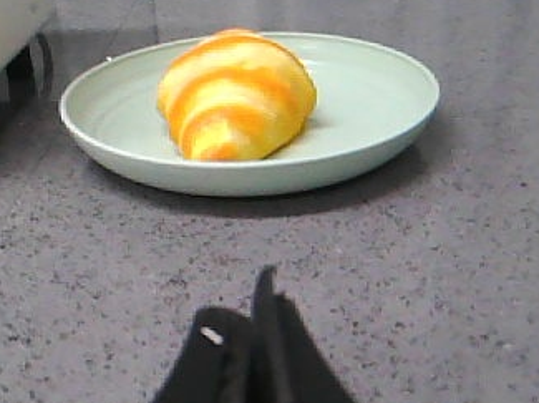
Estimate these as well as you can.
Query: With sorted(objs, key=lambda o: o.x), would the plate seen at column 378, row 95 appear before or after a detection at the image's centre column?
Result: after
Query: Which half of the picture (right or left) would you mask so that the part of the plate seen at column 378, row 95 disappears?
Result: right
